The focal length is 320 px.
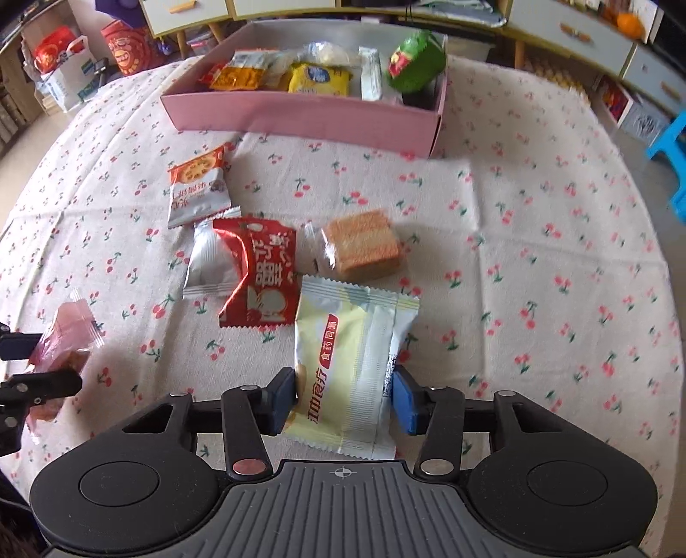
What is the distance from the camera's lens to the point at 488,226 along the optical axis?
0.680 feet

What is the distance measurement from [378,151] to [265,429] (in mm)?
223

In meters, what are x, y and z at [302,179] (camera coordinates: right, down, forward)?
(-0.032, -0.088, 0.229)

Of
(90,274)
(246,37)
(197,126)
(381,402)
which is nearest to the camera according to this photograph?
(381,402)

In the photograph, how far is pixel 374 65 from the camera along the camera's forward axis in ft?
0.816

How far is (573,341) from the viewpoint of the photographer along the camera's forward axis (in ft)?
0.561

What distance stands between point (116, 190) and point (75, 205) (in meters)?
0.065

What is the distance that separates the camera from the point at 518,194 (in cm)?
22.0

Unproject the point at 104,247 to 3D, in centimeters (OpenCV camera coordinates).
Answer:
(-20.2, -4.2, 21.3)

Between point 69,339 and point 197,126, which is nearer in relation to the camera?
point 69,339

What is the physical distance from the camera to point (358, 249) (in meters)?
0.181

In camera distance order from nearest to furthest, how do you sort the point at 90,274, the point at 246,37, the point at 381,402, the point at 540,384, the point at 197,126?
the point at 381,402
the point at 540,384
the point at 90,274
the point at 197,126
the point at 246,37

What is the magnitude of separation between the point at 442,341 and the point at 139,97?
0.483m

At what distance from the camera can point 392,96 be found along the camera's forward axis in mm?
235

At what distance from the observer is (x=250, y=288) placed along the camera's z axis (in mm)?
164

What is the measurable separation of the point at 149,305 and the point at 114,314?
1.37 inches

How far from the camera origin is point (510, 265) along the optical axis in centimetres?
19.5

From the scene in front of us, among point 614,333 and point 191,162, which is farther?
point 191,162

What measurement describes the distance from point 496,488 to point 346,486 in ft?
0.094

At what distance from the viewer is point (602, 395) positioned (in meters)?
0.155

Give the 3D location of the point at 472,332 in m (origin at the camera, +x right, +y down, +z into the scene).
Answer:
(0.075, 0.022, 0.178)

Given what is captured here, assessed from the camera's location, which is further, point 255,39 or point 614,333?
point 255,39

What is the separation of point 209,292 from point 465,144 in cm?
23.8
